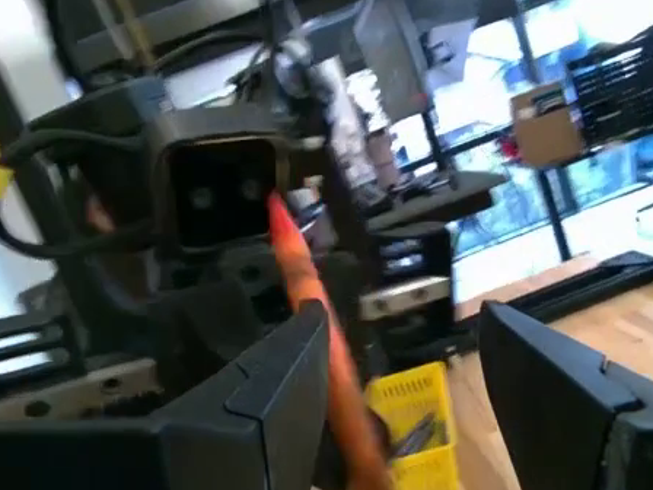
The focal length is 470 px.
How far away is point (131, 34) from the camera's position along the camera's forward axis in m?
2.856

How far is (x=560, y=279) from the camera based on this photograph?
0.720 metres

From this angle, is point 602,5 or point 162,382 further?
point 602,5

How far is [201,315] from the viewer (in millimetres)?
151

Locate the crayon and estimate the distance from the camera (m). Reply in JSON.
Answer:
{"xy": [343, 378], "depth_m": 0.122}

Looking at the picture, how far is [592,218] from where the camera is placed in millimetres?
3258

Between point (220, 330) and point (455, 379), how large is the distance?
50.6cm

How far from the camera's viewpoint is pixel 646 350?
0.492 metres

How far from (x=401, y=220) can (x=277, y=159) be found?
868 millimetres

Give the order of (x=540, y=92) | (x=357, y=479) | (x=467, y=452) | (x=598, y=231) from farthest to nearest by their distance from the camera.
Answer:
1. (x=598, y=231)
2. (x=540, y=92)
3. (x=467, y=452)
4. (x=357, y=479)

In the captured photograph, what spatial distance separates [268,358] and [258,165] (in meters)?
0.118

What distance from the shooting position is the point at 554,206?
2585mm

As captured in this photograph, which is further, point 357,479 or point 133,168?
point 133,168

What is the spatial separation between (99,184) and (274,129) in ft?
0.311

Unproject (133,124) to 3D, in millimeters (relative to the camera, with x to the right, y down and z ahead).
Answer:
(-85, -54, 217)

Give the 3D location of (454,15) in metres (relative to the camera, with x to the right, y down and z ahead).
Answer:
(0.957, -1.720, 3.442)

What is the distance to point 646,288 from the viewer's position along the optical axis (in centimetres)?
61.2

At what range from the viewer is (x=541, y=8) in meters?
3.336
